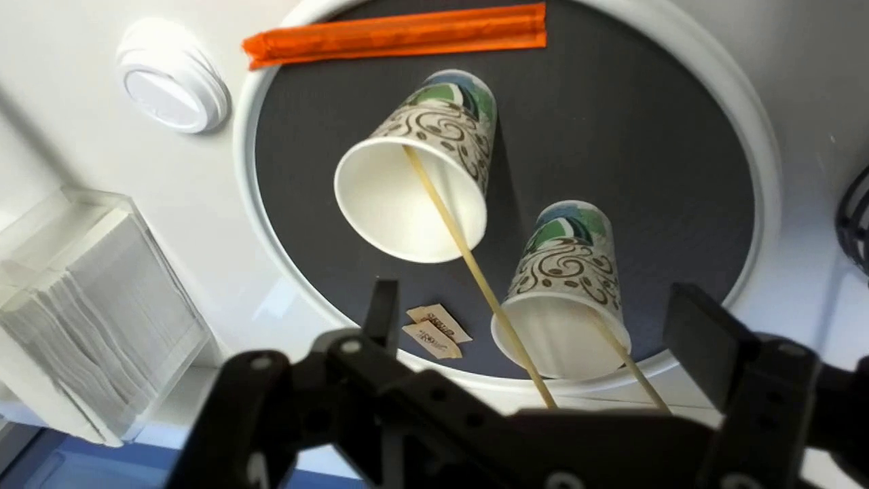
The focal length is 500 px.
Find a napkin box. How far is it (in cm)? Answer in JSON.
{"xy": [101, 312], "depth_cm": 56.5}
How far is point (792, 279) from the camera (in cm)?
40.6
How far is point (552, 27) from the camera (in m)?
0.298
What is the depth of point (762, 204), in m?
0.341
